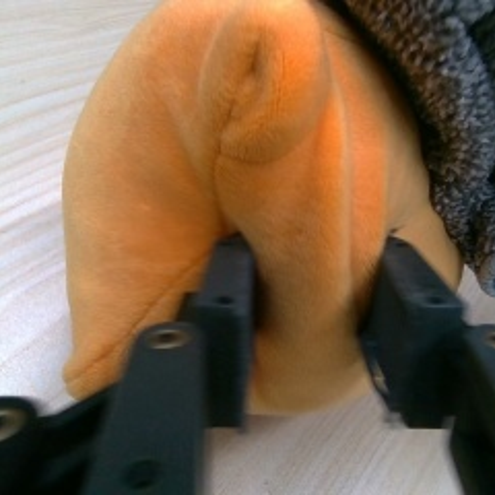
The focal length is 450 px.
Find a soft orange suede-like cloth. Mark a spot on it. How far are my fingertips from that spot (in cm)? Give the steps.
Where the fingertips would meet: pixel (308, 277), depth ~ 11.4 cm
Soft orange suede-like cloth: pixel (246, 133), depth ~ 7.8 cm
Forward = object depth - fingertip depth = 7.8 - 11.4 = -3.6 cm
Right of the fingertips ~ -1.4 cm
Down from the fingertips ~ -2.8 cm
Distance = sqrt(forward**2 + right**2 + down**2) = sqrt((-3.6)**2 + (-1.4)**2 + (-2.8)**2) = 4.8 cm
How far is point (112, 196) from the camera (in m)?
0.095
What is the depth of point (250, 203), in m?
0.085
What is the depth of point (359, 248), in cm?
8.8
